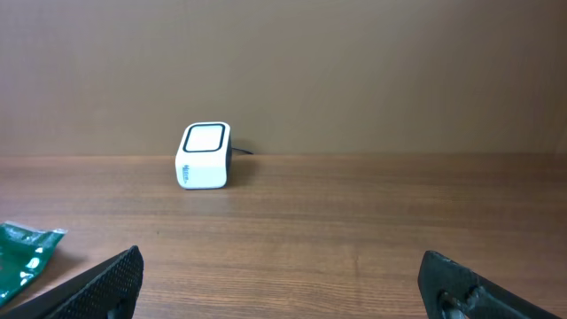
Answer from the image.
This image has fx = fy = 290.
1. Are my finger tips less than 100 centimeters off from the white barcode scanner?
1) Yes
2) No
1)
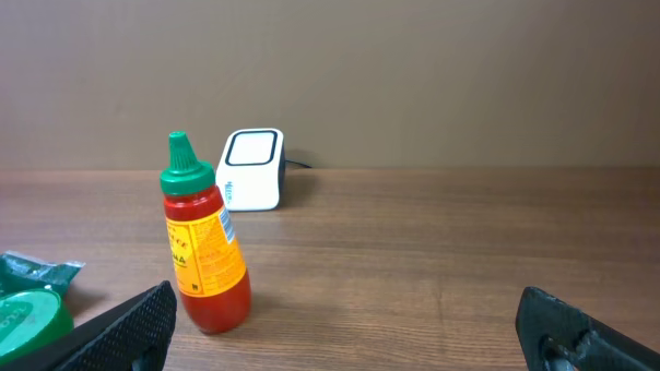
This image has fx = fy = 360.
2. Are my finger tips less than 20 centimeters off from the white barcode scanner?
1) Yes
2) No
2)
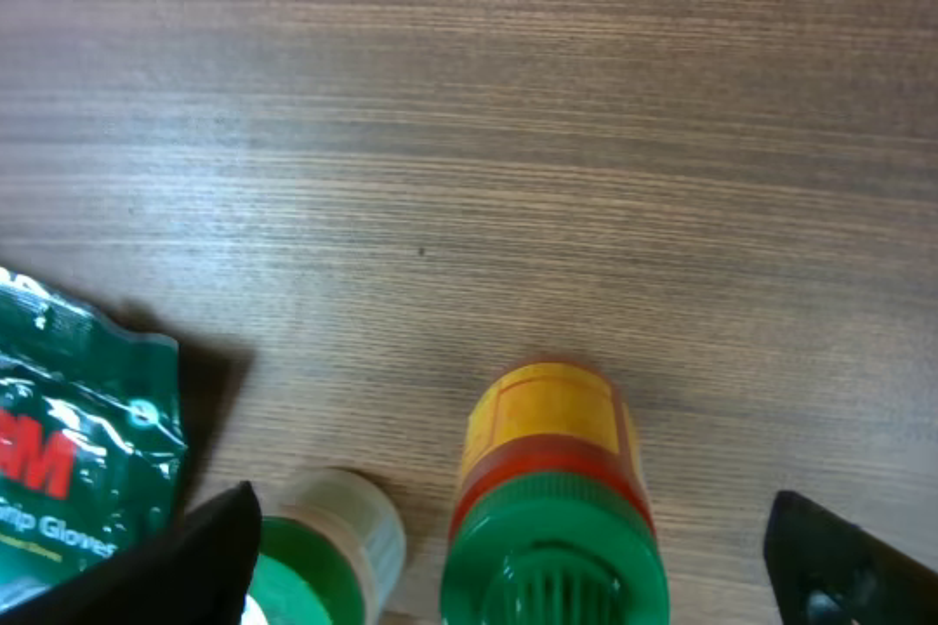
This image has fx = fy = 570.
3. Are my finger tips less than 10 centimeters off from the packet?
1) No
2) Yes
1)
